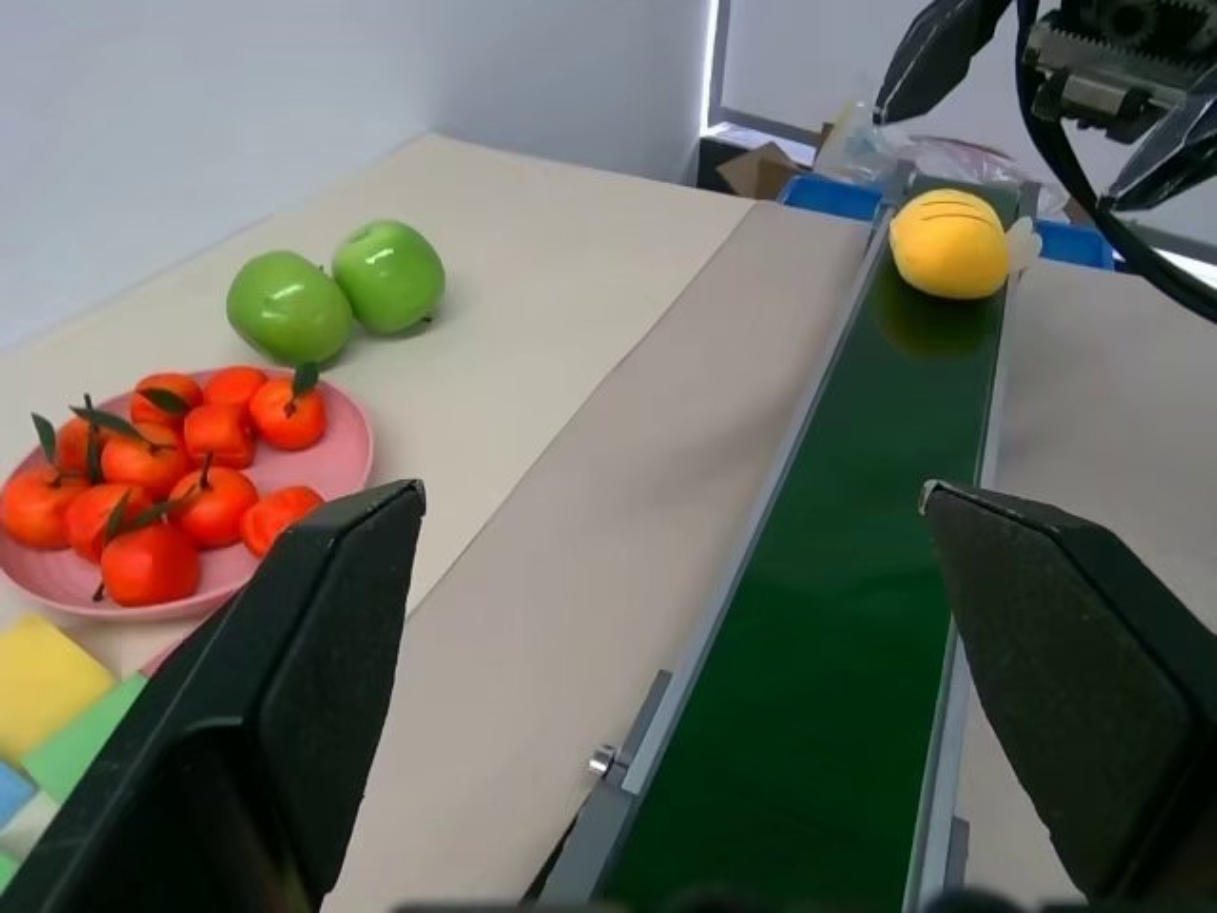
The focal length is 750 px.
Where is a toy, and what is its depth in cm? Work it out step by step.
Pixel: (949, 240)
Opposite edges: (964, 191), (964, 299)
Apparent size = 299 − 191 = 108 px
Actual size ≈ 6.8 cm
Depth = focal length × actual size / apparent size = 750 × 6.8 / 108 = 47.2 cm
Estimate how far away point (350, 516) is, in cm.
8.3
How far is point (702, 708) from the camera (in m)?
0.251
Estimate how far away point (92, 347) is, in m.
0.527
